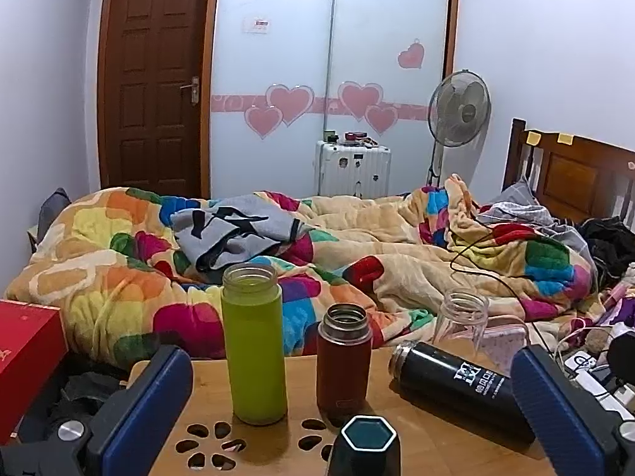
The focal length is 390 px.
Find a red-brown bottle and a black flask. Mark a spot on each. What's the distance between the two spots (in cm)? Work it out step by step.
Red-brown bottle: at (343, 359), depth ≈ 40.2 cm
Black flask: at (456, 389), depth ≈ 42.2 cm
Gap across the image ≈ 14.1 cm
Depth gap = 42.2 − 40.2 = 2.0 cm
Total distance = √(gap across the image² + depth gap²) = √(14.1² + 2.0²) = 14.2 cm
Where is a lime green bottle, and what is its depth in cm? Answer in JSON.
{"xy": [252, 344], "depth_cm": 36.4}
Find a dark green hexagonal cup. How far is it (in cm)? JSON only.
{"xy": [363, 465], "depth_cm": 27.9}
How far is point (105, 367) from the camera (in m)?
0.602
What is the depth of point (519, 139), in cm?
178.5
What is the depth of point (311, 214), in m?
1.362
